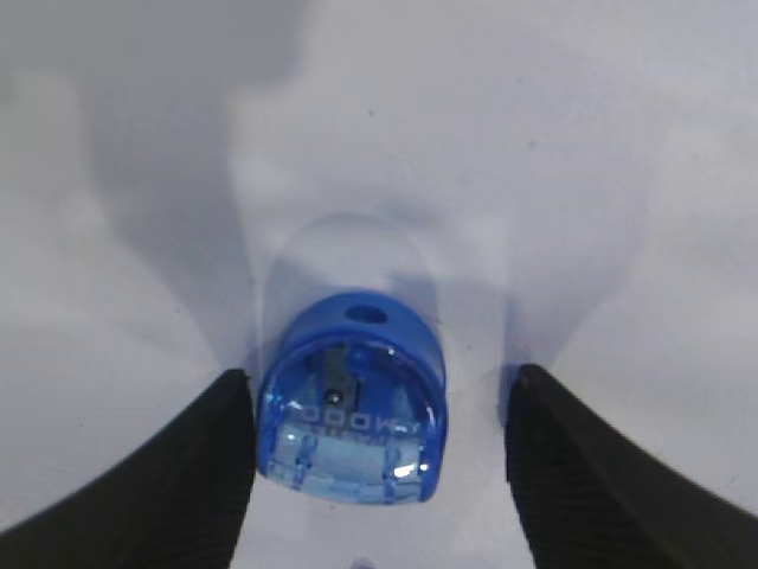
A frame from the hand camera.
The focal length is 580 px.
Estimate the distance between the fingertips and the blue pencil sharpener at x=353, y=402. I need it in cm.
1.6 centimeters
